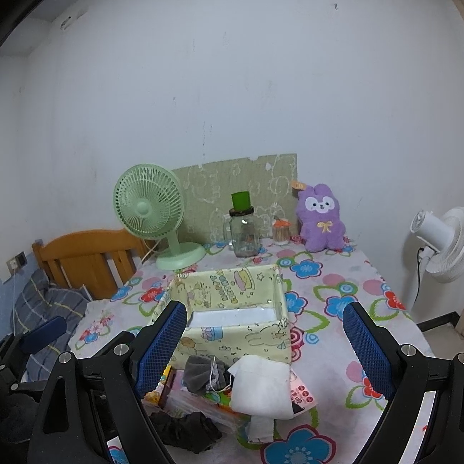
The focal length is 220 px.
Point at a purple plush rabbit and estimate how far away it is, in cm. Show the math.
Pixel: (321, 219)
Opposite edges: (301, 222), (340, 214)
Size in the image = sqrt((340 - 301)^2 + (222 - 214)^2) = 40 px
True size: about 12.3 cm
Distance = focal length * true size / size in the image = 220 * 12.3 / 40 = 67.7 cm
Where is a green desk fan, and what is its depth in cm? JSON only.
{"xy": [151, 217], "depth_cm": 51.9}
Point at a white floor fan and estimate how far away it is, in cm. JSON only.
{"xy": [444, 242], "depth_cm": 56.8}
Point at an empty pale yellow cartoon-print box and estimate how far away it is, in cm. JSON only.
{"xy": [230, 341], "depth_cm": 26.0}
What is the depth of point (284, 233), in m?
0.69
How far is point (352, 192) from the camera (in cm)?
71.5
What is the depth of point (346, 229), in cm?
76.8
